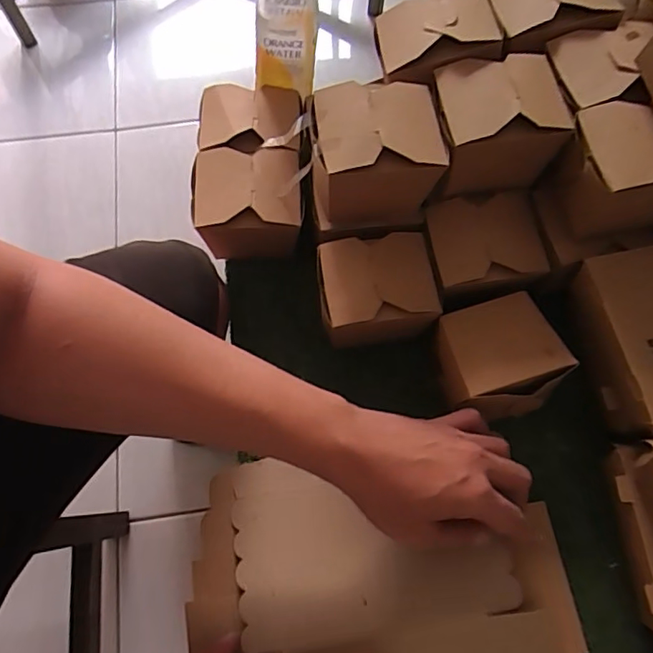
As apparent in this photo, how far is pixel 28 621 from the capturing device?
2.586 feet

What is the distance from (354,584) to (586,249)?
35.6 centimetres

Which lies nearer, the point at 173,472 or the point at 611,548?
the point at 611,548

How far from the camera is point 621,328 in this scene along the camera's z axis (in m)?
0.431

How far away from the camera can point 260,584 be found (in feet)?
1.456

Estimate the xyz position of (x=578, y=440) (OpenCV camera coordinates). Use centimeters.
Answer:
(23.7, 10.7, 50.6)

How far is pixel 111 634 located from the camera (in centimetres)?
82.4

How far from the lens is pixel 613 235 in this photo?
47.3 centimetres

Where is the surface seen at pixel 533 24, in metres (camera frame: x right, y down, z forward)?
(0.178, -0.260, 0.464)

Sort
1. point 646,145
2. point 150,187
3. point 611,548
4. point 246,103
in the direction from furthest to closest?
1. point 150,187
2. point 246,103
3. point 611,548
4. point 646,145

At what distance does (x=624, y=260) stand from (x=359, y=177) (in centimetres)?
23.2

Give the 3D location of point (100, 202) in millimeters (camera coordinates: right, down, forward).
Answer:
(-481, -263, 1147)

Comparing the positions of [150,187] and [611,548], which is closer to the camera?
[611,548]

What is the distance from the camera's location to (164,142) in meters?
1.167

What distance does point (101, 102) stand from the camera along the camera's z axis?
1.344 meters

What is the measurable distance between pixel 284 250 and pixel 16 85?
3.886 ft

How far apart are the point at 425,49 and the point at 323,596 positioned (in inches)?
18.14

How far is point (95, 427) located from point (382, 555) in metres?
0.251

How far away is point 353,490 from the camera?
378mm

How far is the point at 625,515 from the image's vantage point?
1.435 feet

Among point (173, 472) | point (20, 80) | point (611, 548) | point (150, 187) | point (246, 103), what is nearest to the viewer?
point (611, 548)

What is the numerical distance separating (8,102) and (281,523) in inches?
53.40

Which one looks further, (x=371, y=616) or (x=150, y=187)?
(x=150, y=187)
